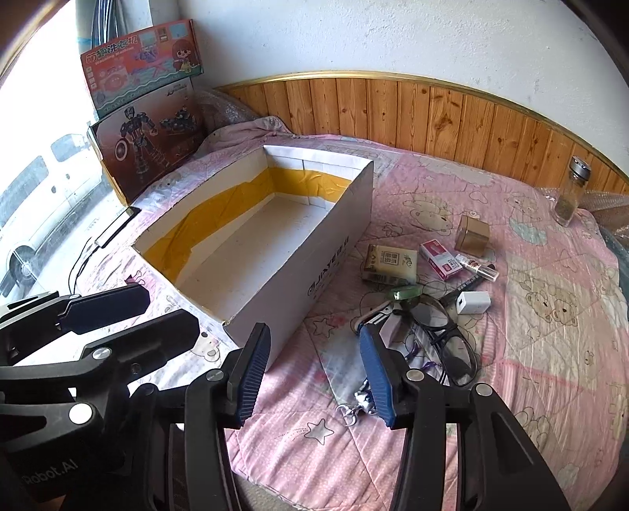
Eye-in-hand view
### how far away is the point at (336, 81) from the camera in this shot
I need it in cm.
approximately 56.6 cm

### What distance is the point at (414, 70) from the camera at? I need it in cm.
approximately 44.4 cm

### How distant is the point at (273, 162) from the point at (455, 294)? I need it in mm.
approximately 394 mm

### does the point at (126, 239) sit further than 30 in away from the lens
no

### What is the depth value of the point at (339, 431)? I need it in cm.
approximately 21.3 cm

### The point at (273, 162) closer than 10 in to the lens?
no

